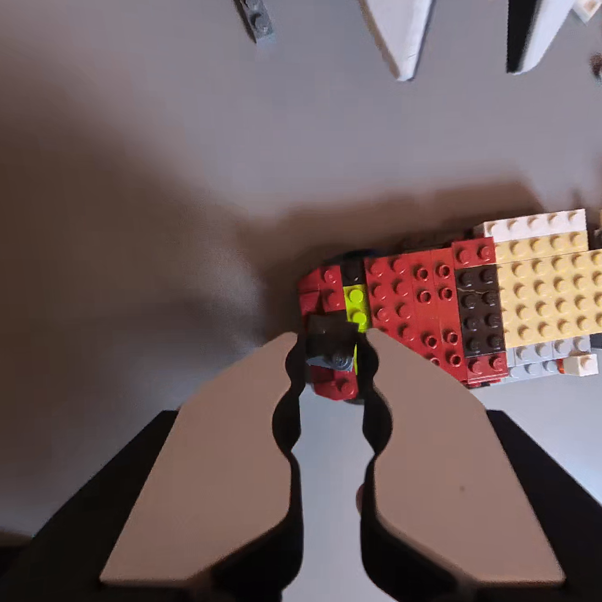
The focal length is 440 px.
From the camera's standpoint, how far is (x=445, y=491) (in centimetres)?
7.1

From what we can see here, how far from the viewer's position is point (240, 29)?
0.187 metres

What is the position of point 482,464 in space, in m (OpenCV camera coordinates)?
(0.034, 0.030, 0.076)

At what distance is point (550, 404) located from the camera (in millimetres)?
183

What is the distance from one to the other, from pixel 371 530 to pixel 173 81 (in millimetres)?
176

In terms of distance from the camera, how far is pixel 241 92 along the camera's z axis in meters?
0.185

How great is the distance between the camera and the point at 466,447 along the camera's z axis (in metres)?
0.080

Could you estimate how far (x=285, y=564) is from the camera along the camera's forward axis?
6.8 cm

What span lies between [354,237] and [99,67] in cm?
11.2

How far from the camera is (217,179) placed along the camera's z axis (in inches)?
7.22

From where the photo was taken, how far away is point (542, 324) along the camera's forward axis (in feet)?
0.542

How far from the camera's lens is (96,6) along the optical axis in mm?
185

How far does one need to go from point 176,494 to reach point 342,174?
144 millimetres

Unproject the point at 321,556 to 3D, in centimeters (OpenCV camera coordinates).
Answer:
(0.9, 11.1, 17.6)

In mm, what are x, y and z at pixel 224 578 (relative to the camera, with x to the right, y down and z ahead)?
(-11, 41, 60)
